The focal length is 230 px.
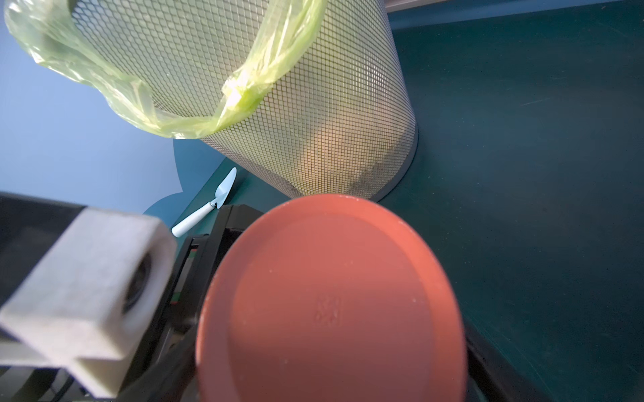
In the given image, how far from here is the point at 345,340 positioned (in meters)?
0.064

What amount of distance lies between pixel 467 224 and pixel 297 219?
208mm

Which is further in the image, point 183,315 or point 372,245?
point 183,315

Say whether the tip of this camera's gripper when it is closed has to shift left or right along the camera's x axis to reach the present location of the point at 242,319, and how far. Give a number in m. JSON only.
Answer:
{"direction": "left", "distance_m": 0.024}

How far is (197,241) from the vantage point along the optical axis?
5.13 inches

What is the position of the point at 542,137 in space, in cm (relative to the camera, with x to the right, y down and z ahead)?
(21.4, -4.7, 21.9)

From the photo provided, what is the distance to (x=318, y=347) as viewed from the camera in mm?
63

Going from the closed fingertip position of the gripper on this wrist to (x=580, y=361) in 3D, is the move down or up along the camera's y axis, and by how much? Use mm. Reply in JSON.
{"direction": "down", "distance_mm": 54}

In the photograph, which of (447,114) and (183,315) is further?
(447,114)

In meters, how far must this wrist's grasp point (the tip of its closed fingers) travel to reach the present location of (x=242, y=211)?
0.073

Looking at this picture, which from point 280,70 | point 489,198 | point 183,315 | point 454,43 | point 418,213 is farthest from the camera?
point 454,43

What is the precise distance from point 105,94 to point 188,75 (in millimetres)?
51

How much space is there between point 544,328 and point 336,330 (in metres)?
0.190

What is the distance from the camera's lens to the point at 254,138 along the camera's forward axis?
0.617ft

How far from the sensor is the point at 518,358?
0.161 metres

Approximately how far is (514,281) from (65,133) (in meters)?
0.784

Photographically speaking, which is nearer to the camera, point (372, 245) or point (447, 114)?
point (372, 245)

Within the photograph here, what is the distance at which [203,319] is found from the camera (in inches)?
2.67

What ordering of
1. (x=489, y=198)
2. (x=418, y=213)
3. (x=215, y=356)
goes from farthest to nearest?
(x=418, y=213) → (x=489, y=198) → (x=215, y=356)

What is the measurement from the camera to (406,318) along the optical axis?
6.5cm

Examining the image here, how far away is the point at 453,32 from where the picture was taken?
0.357 meters

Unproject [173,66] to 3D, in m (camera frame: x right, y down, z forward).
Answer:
(-0.088, -0.068, 0.134)

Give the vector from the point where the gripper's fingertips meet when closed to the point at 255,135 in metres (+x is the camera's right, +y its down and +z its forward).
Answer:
(-0.056, -0.092, 0.091)

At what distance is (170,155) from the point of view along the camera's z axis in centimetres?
59.7

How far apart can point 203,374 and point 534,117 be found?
1.061 feet

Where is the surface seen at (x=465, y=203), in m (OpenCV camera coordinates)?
(0.146, 0.014, 0.230)
